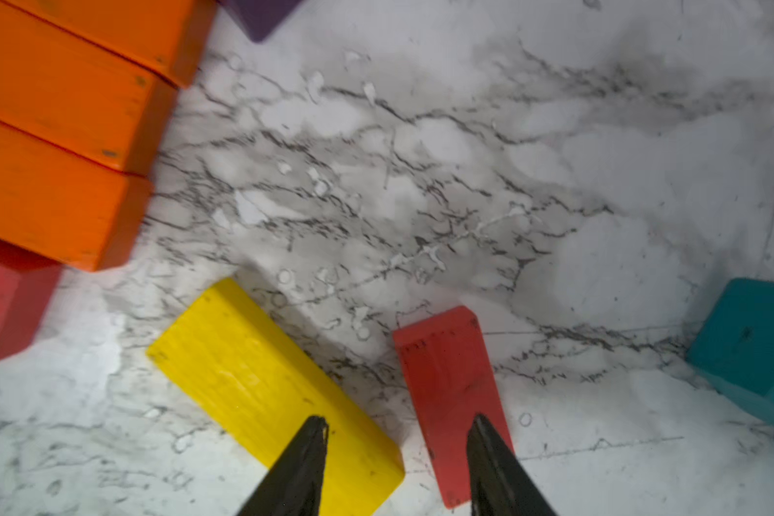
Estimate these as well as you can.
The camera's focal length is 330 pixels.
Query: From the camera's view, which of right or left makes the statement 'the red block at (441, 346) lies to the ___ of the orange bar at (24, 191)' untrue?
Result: left
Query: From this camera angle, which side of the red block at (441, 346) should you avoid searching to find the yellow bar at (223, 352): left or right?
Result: right
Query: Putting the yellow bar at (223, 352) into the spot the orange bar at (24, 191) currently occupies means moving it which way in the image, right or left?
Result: left
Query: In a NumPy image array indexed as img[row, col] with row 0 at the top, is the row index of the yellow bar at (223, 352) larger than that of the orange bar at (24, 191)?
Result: yes
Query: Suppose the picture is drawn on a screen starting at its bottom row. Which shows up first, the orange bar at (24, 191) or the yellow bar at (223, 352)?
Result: the yellow bar
